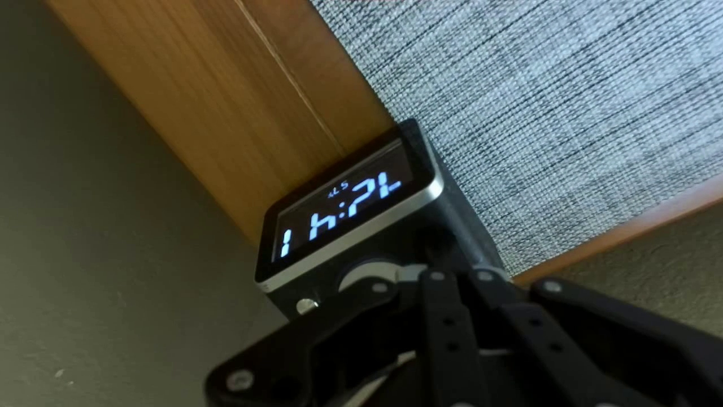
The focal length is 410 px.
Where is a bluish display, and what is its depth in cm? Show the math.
Position in the image: (373, 180)
Endpoints: (275, 239), (407, 159)
Apparent size = sqrt((407 - 275)**2 + (239 - 159)**2) = 154 px
Physical size ~ 7.9 cm
Depth = focal length * physical size / apparent size = 410 * 7.9 / 154 = 21.0 cm
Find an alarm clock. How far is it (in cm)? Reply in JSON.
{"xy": [345, 228], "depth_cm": 18.6}
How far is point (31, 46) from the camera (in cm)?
43.4
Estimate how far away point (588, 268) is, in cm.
34.1
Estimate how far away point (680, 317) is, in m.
0.270
